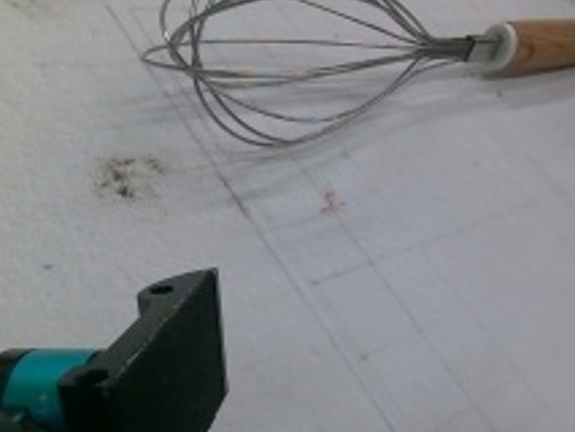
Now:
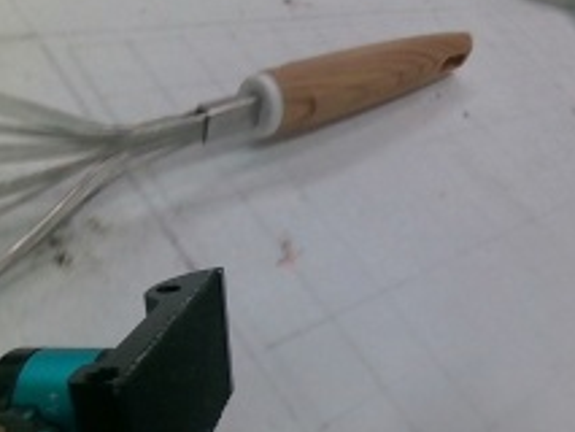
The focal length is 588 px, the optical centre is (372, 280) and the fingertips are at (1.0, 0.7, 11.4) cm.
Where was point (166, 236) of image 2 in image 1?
[219, 179]
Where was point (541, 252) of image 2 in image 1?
[569, 223]
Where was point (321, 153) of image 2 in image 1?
[363, 118]
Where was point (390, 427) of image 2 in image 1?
[426, 363]
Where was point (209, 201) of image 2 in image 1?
[259, 152]
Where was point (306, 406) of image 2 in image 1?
[346, 337]
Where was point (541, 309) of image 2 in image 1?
[568, 273]
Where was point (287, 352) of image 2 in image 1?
[330, 289]
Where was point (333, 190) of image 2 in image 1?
[374, 151]
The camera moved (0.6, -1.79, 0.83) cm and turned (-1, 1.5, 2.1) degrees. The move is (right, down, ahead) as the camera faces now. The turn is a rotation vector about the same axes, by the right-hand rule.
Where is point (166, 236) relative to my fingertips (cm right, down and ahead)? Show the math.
In image 1: (219, 179)
Lens distortion: small
With the camera's turn undone = (219, 179) rotated by (1, -1.5, -2.1) degrees = (198, 174)
Parallax in y = 174 - 236 = -62 px
Pixels from centre = 174 - 280 = -106 px
Depth = (focal length * move down - pixels from centre * move ahead) / parallax = (588 * (-1.79) - (-106) * 0.83) / (-62) = (-1052.52 - (-87.98)) / (-62) = -964.54 / (-62) = 15.6 cm
Right of the camera = (x - centre x) * depth / focal length = (166 - 372) * 15.6 / 588 = -5.5 cm
Down from the camera = (y - centre y) * depth / focal length = (236 - 280) * 15.6 / 588 = -1.2 cm
Offset = (right, down, depth) - fingertips = (-5.5, -1.2, 15.6) - (1.0, 0.7, 11.4) = (-6.5, -1.9, 4.2) cm
Is that point where the fingertips would close? no
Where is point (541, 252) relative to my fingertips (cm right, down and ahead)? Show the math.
In image 1: (569, 223)
Lens distortion: small
With the camera's turn undone = (569, 223) rotated by (1, -1.5, -2.1) degrees = (550, 206)
Parallax in y = 206 - 252 = -46 px
Pixels from centre = 206 - 280 = -74 px
Depth = (focal length * move down - pixels from centre * move ahead) / parallax = (588 * (-1.79) - (-74) * 0.83) / (-46) = (-1052.52 - (-61.42)) / (-46) = -991.1 / (-46) = 21.5 cm
Right of the camera = (x - centre x) * depth / focal length = (541 - 372) * 21.5 / 588 = 6.2 cm
Down from the camera = (y - centre y) * depth / focal length = (252 - 280) * 21.5 / 588 = -1.0 cm
Offset = (right, down, depth) - fingertips = (6.2, -1.0, 21.5) - (1.0, 0.7, 11.4) = (5.2, -1.7, 10.1) cm
Is that point where the fingertips would close? no
